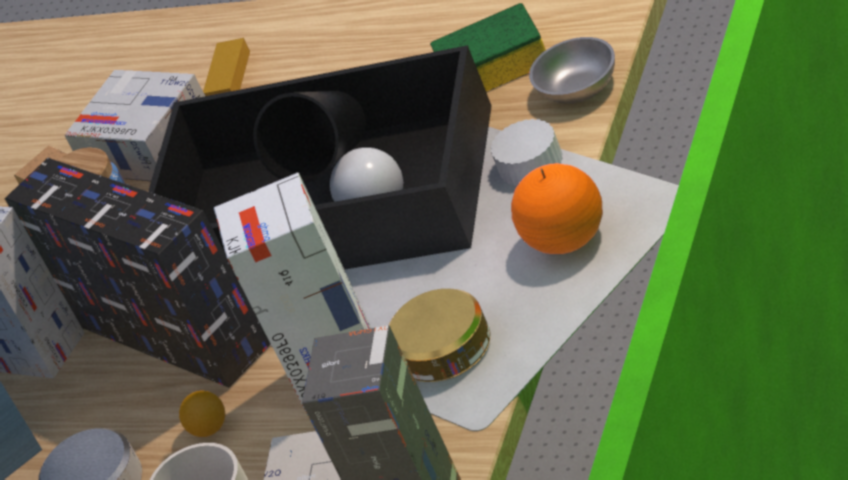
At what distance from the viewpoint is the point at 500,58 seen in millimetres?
2368

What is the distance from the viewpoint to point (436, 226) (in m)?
2.207

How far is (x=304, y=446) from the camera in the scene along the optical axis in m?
2.060

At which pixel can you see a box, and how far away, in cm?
(132, 118), 244.7 cm

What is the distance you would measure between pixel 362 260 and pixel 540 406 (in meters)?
1.116

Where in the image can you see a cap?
(525, 149)

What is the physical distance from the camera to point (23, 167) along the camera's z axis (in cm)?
247.7

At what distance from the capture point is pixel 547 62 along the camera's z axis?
2.357m

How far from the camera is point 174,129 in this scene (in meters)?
2.380

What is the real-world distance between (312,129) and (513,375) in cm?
39.3

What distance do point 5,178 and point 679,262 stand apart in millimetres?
1210

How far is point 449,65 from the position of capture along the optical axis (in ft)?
7.644

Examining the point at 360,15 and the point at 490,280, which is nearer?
the point at 490,280

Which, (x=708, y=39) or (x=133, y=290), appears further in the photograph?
(x=708, y=39)

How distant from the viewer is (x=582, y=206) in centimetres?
212.9

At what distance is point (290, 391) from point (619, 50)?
0.481m

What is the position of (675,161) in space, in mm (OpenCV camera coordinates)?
(364, -114, 3606)

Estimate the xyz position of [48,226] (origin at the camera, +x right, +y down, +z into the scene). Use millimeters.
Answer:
(-331, -12, 2197)

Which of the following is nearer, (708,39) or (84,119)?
(84,119)
